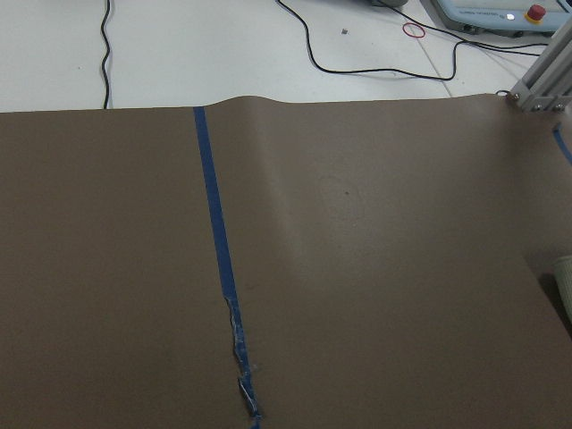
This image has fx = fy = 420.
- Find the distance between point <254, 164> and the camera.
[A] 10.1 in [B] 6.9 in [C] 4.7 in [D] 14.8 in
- D
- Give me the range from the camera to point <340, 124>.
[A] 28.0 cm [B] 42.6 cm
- B
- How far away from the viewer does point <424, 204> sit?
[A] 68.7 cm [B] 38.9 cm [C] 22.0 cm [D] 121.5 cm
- B
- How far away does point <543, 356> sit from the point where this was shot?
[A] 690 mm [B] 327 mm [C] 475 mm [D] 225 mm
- B
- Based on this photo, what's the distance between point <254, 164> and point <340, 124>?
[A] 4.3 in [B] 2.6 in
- A
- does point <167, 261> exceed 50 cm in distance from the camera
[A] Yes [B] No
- B
